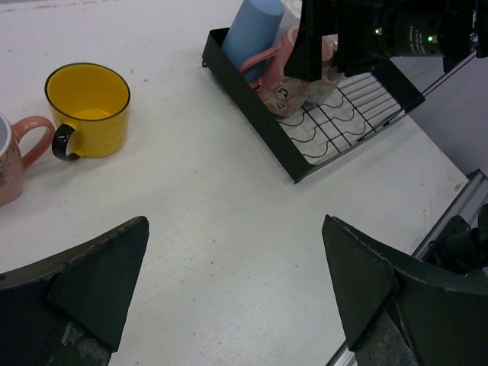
Prompt: Packing a shelf left to right in the order shown in the photo, does the pink mug at <14, 164> go in after or before the blue cup?
Response: before

Prompt: Does moving the yellow mug at <87, 94> leftward, as the camera sees it, eat into the gap between it and the blue cup?
Response: no

Prompt: Fill the blank with left or right so the sentence is correct for the camera view: 'The gripper is not to the ___ of the pink mug at <14, 164>.'
Response: left

Prompt: Suppose one were moved onto the camera's line of sight to the other, both keeping their distances. Which of the blue cup or the pink mug at <14, 164> would do the blocking?
Response: the pink mug

Prompt: If the pink mug at <14, 164> were perfectly sharp in this shot, would any blur on the blue cup come from it being behind the focus or in front of the focus?
Response: behind the focus

